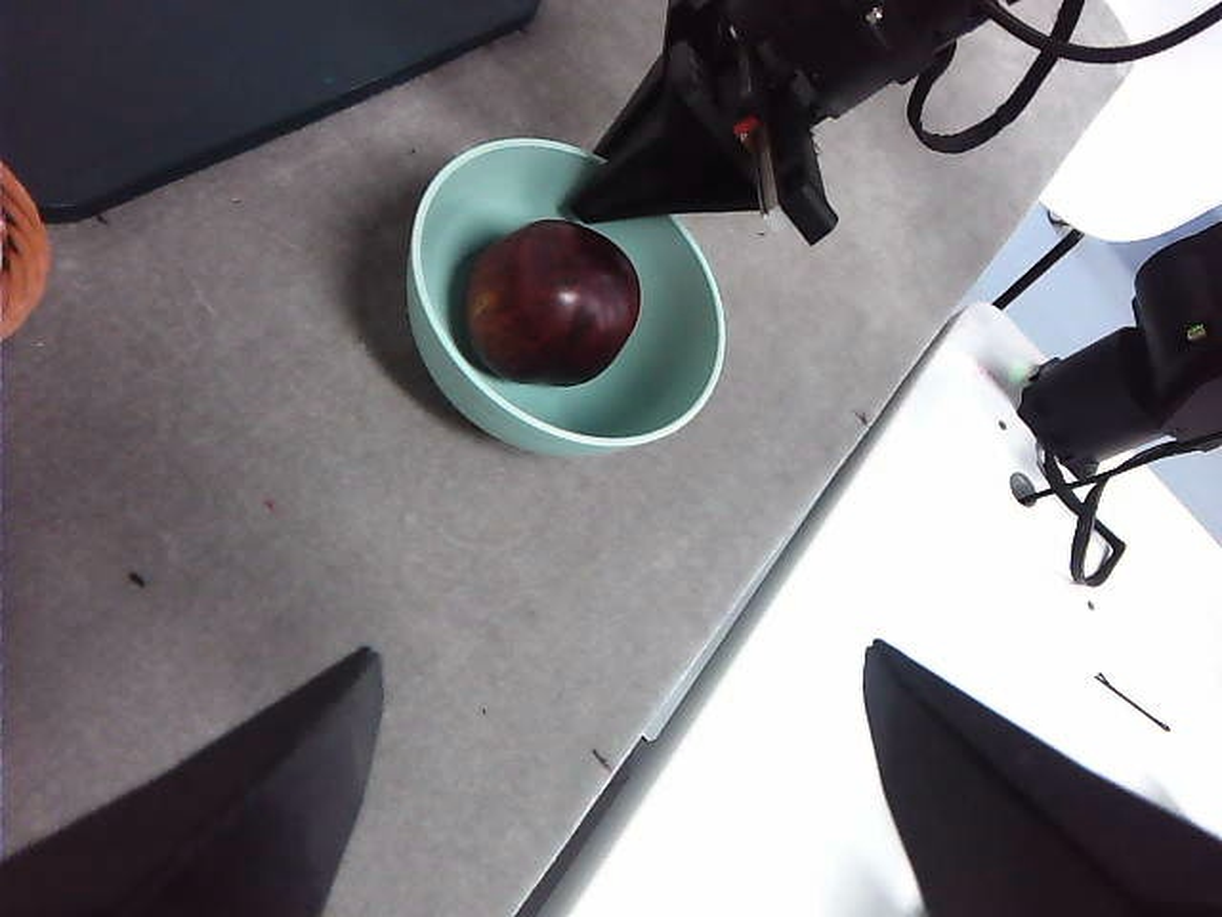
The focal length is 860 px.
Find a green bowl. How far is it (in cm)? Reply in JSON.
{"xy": [503, 186], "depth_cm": 32.7}
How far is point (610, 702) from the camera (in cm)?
31.3
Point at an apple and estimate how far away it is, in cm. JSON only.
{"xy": [554, 295], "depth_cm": 29.2}
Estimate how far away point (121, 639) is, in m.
0.248
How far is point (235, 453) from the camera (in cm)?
28.1
